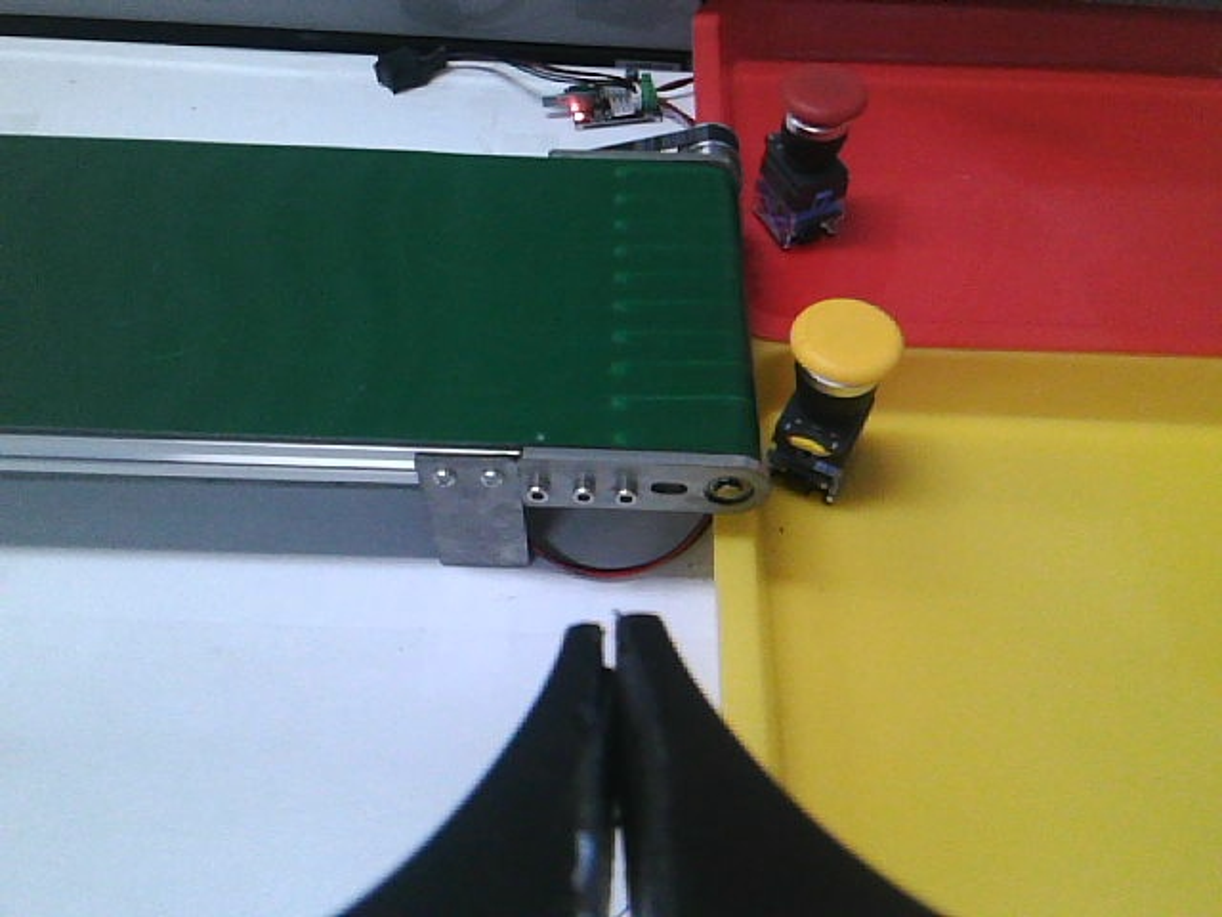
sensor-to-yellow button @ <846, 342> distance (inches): 12.5
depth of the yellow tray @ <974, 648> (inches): 13.2
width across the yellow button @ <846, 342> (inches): 1.4
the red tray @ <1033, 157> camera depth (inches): 19.4
